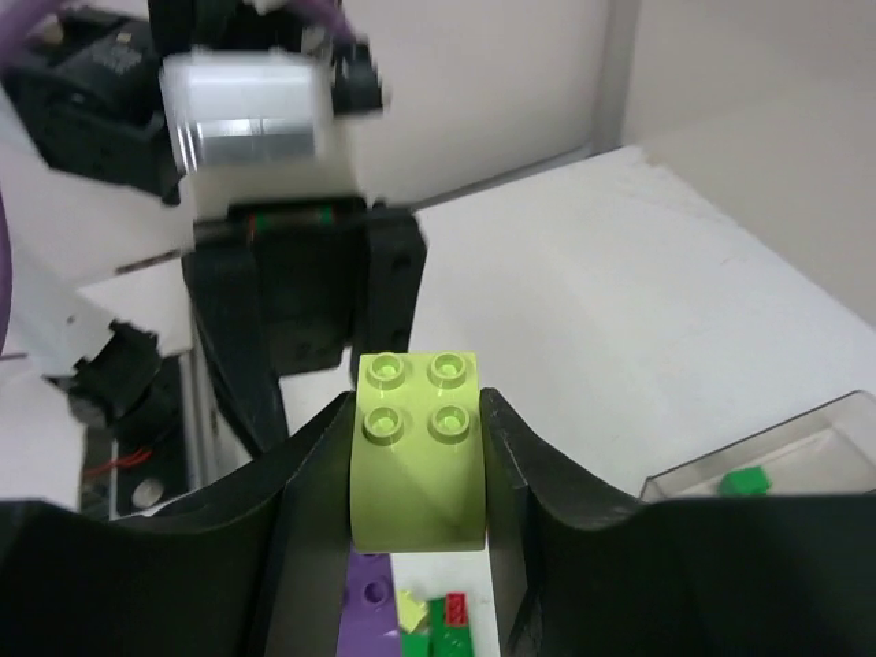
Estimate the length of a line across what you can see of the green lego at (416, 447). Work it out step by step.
Actual size ≈ 4.8 cm
Opposite edges: (415, 355), (419, 551)
Apparent size = √((419 − 415)² + (551 − 355)²) = 196 px
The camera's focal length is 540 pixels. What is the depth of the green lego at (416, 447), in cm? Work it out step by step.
Distance from the camera = focal length × actual size / apparent size = 540 × 4.8 / 196 = 13.2 cm
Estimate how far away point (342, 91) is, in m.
0.146
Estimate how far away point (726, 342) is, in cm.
60.0
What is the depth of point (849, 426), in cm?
51.7
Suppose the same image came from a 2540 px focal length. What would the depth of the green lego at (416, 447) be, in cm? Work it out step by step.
Distance from the camera = focal length × actual size / apparent size = 2540 × 4.8 / 196 = 62.2 cm
